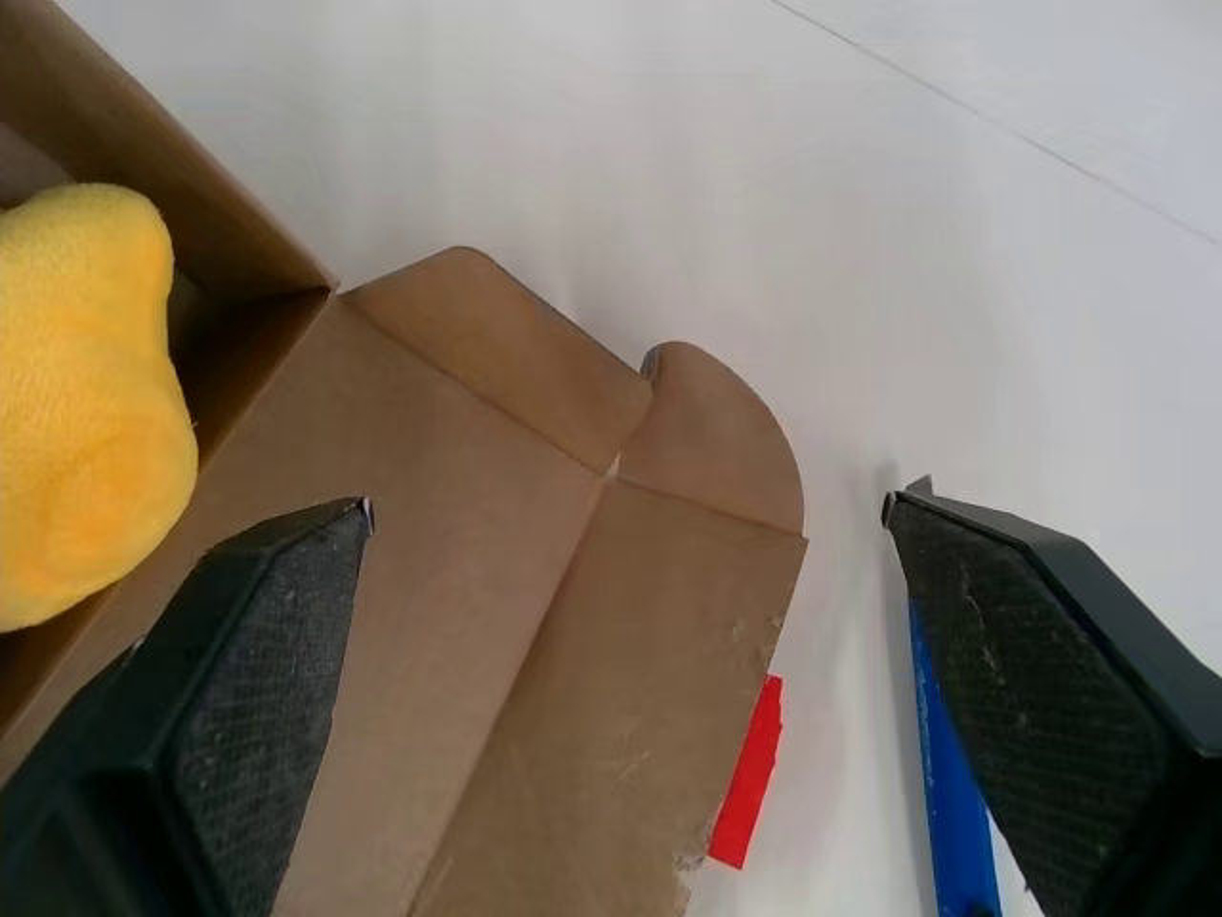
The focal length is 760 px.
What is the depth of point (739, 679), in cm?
19.5
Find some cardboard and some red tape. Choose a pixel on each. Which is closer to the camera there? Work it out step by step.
Cardboard: at (583, 558), depth ≈ 21.1 cm
Red tape: at (757, 759), depth ≈ 19.1 cm
Compare the depths: 19.1 < 21.1
Closer: red tape
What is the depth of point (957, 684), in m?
0.084
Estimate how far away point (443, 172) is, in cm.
25.7
